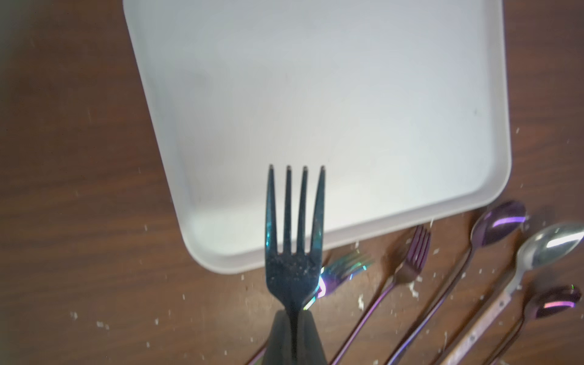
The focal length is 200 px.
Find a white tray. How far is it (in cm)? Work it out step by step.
Location: (347, 95)
Opposite edges: (156, 138), (508, 118)
Apparent span = √((508 − 156)² + (138 − 118)²) = 353 px
True span ≈ 34.3 cm
Distance from the camera = focal length × true span ÷ apparent span = 200 × 34.3 ÷ 353 = 19.4 cm
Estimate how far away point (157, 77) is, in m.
0.162
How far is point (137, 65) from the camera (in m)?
0.162
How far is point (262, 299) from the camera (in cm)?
19.1
